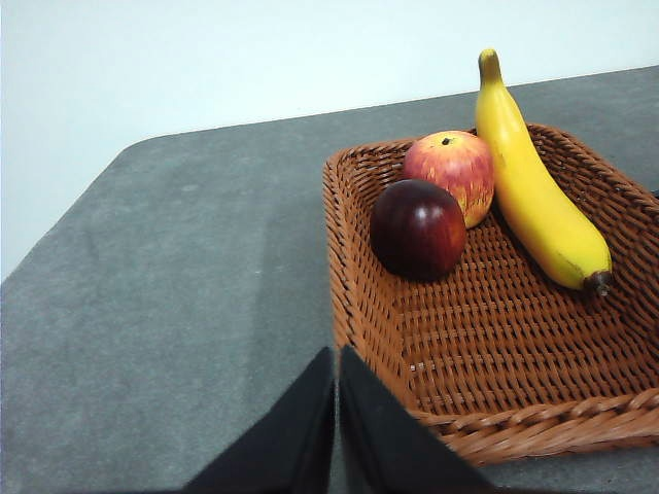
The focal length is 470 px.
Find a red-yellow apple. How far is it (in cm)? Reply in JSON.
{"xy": [453, 170], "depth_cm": 32.9}
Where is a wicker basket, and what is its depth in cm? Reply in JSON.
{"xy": [381, 341], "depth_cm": 24.3}
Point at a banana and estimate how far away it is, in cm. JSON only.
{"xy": [535, 197], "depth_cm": 31.7}
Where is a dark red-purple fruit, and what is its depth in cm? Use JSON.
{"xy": [417, 230], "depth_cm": 29.4}
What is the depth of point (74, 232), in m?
0.459
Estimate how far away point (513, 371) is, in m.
0.251
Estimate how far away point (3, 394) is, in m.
0.288
